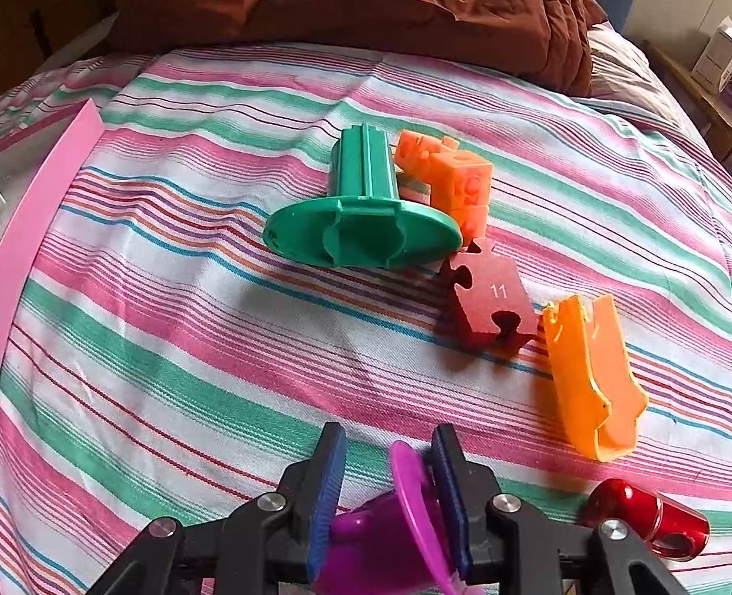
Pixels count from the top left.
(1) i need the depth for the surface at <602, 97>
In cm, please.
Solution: 29.9 centimetres
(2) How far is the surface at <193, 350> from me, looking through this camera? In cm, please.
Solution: 13.0 centimetres
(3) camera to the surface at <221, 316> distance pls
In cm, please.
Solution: 13.8 centimetres
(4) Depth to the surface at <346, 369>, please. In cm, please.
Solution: 13.3 centimetres
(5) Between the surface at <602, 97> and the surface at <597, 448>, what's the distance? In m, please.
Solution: 0.386 metres
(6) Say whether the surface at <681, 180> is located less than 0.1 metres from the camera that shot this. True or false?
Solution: False
